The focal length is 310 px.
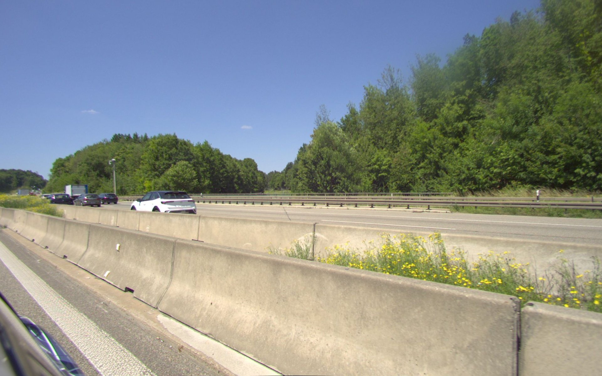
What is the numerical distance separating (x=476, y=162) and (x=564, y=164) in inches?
245

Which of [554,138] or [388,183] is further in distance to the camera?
[388,183]

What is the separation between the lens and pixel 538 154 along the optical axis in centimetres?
2146

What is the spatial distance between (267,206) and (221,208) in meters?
17.7

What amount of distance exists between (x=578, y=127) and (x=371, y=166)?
20.4 m

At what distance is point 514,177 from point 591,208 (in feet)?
33.6

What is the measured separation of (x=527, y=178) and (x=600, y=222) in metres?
12.5

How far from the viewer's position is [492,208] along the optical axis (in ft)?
59.1

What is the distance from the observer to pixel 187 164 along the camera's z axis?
2048 inches

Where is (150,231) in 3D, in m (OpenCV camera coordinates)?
(-4.27, 1.25, 9.13)

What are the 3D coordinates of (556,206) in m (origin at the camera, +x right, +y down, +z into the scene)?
(12.91, 0.92, 15.51)

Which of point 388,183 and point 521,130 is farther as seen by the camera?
point 388,183

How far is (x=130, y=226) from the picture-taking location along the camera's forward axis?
33.2 ft

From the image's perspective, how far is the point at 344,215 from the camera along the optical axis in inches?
694

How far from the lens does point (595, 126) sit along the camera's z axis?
62.1 ft

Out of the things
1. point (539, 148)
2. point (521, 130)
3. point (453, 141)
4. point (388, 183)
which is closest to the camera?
point (539, 148)

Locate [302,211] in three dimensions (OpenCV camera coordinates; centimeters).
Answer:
(45, 172, 2292)

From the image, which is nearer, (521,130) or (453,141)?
(521,130)

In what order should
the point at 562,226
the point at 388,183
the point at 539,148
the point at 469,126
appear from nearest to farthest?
the point at 562,226
the point at 539,148
the point at 469,126
the point at 388,183

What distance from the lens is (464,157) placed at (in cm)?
2983

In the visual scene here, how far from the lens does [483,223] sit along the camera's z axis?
12.3 metres

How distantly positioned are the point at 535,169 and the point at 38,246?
27277mm

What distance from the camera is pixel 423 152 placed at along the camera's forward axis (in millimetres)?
34473
